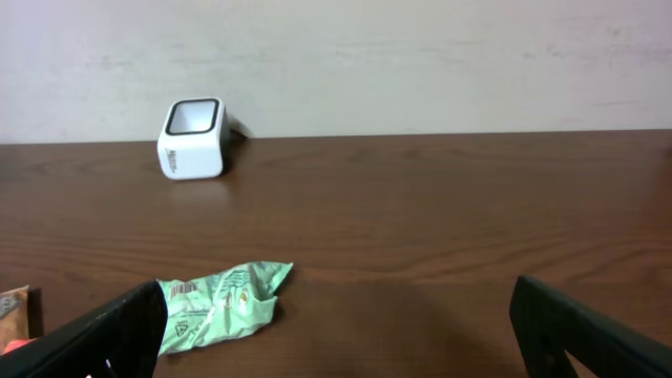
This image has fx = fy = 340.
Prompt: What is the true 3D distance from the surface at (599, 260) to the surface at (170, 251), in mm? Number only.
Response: 421

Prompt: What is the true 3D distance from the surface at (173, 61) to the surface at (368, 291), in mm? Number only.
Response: 475

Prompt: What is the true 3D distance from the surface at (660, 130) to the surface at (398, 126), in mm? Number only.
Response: 426

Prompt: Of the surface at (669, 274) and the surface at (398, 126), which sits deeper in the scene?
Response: surface at (398, 126)

